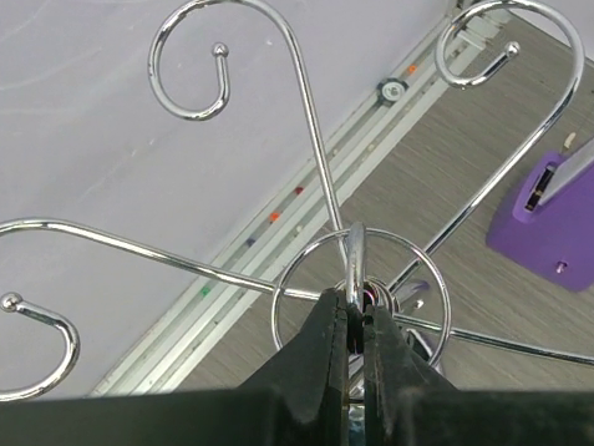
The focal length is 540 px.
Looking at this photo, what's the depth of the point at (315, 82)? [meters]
About 0.52 meters.
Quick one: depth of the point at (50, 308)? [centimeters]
About 42 centimeters.
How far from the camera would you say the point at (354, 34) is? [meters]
About 0.52 meters.
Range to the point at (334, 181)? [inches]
About 22 inches.
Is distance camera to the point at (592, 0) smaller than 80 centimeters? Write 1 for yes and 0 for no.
1
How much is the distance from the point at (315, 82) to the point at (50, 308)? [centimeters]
About 30 centimeters.
